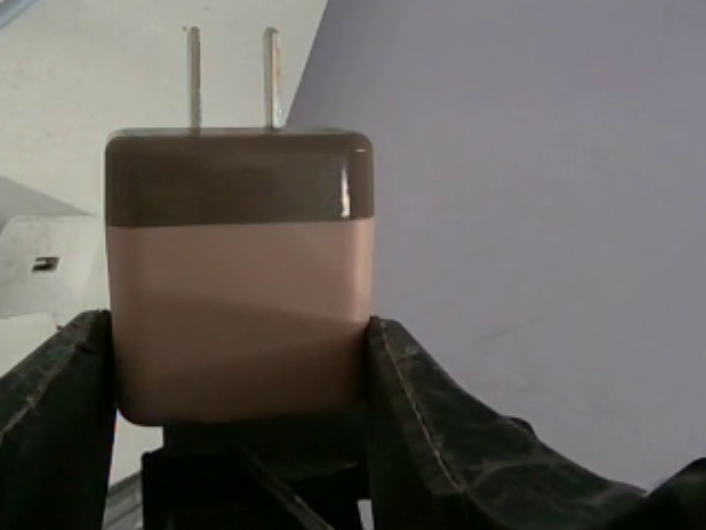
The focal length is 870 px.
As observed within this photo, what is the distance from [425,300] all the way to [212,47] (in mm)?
270

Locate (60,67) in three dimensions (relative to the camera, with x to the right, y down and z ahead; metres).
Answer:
(-0.125, -0.085, 0.357)

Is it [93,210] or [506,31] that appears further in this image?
[506,31]

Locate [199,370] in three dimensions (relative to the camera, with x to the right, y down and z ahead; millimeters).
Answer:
(-24, 16, 131)

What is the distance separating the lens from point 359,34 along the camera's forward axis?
2.174ft

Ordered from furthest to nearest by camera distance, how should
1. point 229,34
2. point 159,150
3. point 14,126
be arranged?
point 229,34 → point 14,126 → point 159,150

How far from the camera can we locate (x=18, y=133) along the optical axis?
34.8 cm

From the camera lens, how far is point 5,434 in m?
0.088

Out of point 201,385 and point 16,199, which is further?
point 16,199

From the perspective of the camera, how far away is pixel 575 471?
0.084 m

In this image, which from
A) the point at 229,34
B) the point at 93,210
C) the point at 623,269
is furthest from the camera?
the point at 623,269

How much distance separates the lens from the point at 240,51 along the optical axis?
1.708ft

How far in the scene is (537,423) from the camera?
65.0 cm

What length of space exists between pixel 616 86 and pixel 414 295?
0.685 feet

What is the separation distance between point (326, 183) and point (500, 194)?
53.0 cm

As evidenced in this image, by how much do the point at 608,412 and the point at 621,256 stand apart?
0.112 meters

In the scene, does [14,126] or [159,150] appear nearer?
[159,150]

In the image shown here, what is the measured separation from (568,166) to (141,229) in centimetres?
54.9

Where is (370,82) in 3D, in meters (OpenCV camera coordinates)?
(0.013, -0.140, 0.663)

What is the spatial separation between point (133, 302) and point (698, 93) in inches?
22.52

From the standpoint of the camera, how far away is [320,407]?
0.140 meters

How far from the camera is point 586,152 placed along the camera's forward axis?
0.633 meters

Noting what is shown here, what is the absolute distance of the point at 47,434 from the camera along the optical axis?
97 mm
